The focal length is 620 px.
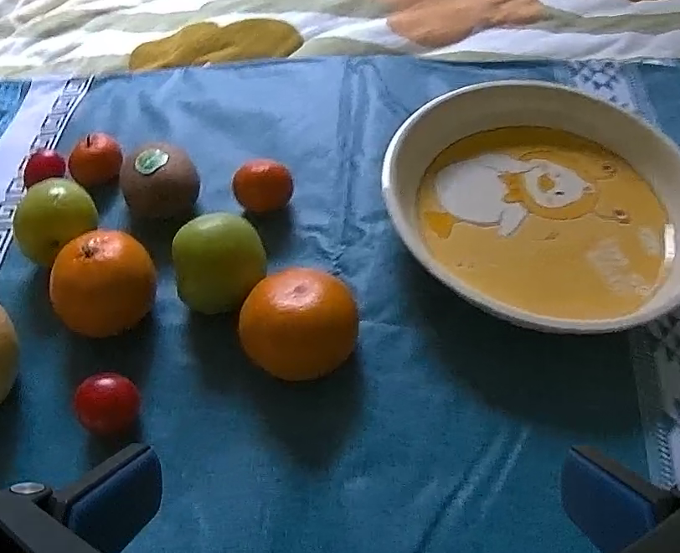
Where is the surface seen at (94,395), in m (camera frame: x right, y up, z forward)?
(-0.124, -0.059, 0.293)

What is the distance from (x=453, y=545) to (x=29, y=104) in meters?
0.49

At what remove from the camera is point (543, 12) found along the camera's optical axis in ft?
2.88

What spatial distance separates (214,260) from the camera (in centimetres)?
31.9

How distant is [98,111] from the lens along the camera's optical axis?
476 mm

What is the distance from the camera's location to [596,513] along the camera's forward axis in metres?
0.11

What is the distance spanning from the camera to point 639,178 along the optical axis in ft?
1.26

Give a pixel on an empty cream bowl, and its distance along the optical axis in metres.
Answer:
(550, 119), 0.415 metres

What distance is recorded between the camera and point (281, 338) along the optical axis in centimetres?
29.3

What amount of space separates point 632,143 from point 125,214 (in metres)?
0.35

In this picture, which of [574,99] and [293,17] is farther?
[293,17]

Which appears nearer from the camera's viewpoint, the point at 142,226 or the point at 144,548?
the point at 144,548

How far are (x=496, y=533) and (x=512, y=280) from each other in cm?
14.3

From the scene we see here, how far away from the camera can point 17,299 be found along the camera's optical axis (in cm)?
36.3

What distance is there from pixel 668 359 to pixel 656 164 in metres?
0.14

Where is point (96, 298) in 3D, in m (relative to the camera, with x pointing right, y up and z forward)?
(-0.128, -0.011, 0.313)

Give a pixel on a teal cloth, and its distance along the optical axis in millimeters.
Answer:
(349,458), 289 millimeters

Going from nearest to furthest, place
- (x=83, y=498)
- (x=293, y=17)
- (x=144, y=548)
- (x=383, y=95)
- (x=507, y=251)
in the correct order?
(x=83, y=498) < (x=144, y=548) < (x=507, y=251) < (x=383, y=95) < (x=293, y=17)

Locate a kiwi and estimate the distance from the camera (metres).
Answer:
[161, 179], 0.369 metres

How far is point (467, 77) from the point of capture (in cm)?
47.1
